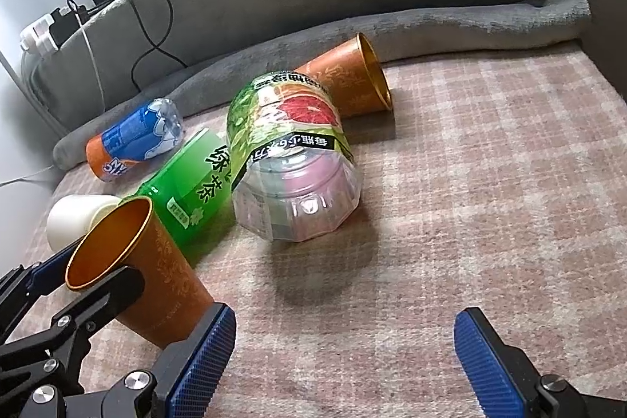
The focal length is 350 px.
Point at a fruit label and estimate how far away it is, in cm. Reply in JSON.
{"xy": [284, 113], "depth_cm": 20.2}
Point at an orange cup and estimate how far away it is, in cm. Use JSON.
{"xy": [350, 74], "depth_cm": 25.9}
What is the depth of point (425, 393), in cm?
15.5
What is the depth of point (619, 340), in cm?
13.1
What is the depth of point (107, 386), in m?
0.210
